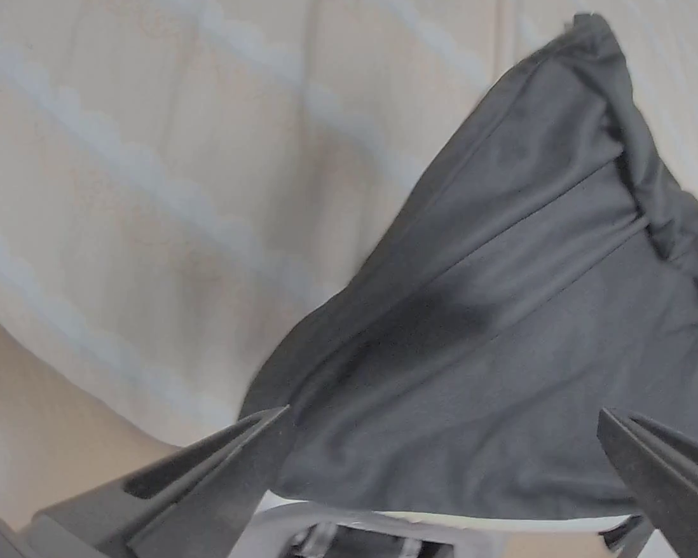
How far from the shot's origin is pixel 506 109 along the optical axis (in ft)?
0.518

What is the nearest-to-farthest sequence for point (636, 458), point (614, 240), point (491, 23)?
1. point (636, 458)
2. point (491, 23)
3. point (614, 240)

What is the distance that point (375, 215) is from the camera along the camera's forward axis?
0.517 ft

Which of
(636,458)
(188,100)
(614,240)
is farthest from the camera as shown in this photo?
(614,240)

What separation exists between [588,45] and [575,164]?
0.097m

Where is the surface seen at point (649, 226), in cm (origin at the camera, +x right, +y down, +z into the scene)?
(23.6, -4.0, 18.9)

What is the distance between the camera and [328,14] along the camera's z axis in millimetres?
143

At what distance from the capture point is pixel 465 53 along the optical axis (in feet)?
0.516

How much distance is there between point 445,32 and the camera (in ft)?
0.506

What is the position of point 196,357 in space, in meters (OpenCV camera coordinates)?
(-0.070, 0.035, 0.148)

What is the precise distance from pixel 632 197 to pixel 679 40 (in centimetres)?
26.4

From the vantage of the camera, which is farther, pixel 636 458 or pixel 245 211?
pixel 245 211

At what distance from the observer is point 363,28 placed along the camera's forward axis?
0.147 metres

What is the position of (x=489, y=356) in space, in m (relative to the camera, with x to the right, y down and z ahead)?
(0.075, 0.044, 0.167)

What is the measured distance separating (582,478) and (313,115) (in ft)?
1.028

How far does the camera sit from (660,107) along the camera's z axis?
0.190 metres

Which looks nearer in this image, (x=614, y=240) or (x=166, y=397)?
(x=166, y=397)

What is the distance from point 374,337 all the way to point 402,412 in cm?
4.3

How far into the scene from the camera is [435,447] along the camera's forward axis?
168mm

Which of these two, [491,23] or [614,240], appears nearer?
[491,23]

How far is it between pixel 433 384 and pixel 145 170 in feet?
0.550

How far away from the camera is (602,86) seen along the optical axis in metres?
0.162

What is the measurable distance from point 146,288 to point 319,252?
3.10 inches
